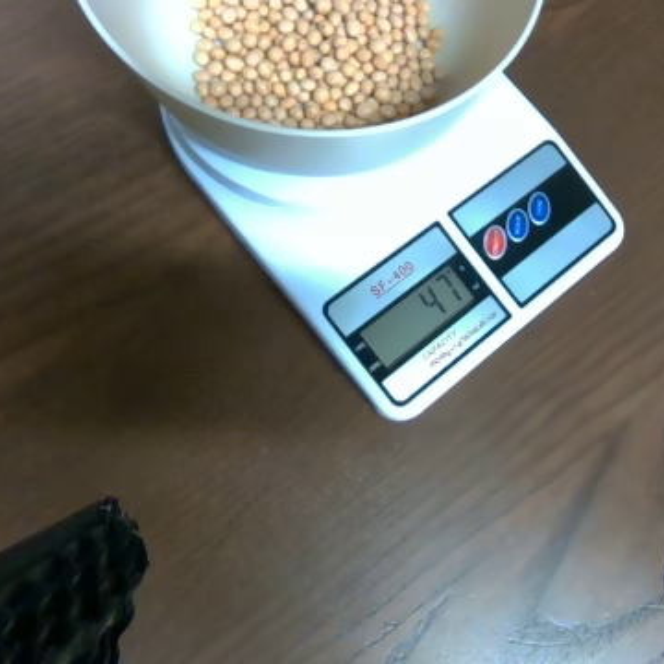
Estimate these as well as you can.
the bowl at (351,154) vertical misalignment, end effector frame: 3.7 centimeters up
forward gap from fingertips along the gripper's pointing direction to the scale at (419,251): 18.8 centimeters
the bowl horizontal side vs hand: left
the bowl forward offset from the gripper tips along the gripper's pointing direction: 13.9 centimeters
